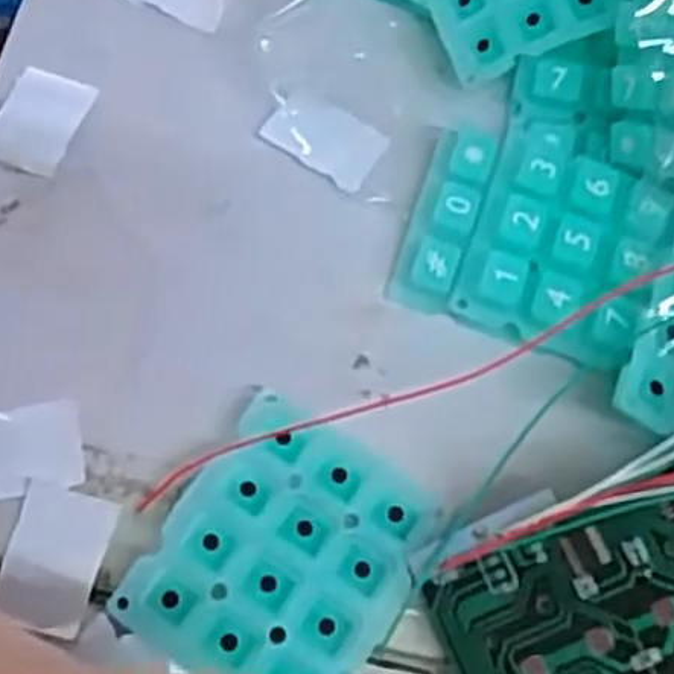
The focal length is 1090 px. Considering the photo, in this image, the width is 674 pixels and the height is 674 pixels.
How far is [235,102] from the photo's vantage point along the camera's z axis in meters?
0.285

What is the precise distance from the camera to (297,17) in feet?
0.966

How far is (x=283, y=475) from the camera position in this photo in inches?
9.66

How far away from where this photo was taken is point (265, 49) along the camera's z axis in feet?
0.957

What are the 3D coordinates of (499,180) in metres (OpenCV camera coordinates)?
(0.040, -0.039, 0.268)

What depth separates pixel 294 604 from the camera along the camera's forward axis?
23.7 cm

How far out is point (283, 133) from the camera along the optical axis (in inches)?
11.15

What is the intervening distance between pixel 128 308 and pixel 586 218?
0.113 meters

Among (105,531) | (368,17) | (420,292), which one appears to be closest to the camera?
(105,531)

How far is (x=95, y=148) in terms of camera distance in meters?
0.278

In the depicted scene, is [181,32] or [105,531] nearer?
[105,531]

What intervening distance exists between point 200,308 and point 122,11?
0.091m

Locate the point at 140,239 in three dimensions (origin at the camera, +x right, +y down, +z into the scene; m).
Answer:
(-0.049, -0.024, 0.270)

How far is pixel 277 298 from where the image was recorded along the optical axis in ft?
0.885

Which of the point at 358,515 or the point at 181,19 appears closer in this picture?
the point at 358,515

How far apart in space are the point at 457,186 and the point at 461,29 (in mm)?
46

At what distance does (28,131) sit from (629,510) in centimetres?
17.2

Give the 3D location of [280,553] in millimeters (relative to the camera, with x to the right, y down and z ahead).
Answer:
(-12, 46, 240)

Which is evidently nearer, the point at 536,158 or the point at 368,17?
the point at 536,158

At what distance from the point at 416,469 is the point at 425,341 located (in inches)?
1.32

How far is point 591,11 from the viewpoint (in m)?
0.270

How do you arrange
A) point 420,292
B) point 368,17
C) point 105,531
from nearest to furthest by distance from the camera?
point 105,531, point 420,292, point 368,17

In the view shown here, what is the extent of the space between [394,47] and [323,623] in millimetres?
156
